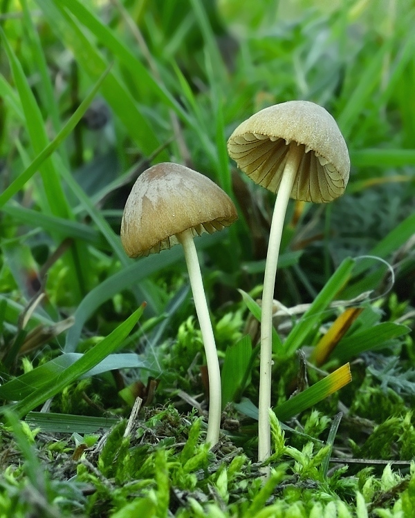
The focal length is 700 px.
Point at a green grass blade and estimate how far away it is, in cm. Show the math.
Pixel: (127, 283)
Endpoints: (66, 334), (223, 232)
Apparent span = √((223 − 66)² + (334 − 232)²) = 187 px
Physical span ≈ 3.6 cm
Depth = focal length × physical span ÷ apparent span = 700 × 3.6 ÷ 187 = 13.5 cm
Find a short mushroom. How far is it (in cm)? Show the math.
Pixel: (288, 173)
Endpoints: (258, 457), (297, 101)
Apparent span = √((297 − 258)² + (457 − 101)²) = 358 px
Physical span ≈ 5.9 cm
Depth = focal length × physical span ÷ apparent span = 700 × 5.9 ÷ 358 = 11.5 cm
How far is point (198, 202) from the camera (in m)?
0.109
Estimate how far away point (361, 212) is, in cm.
17.4
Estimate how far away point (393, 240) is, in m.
0.150
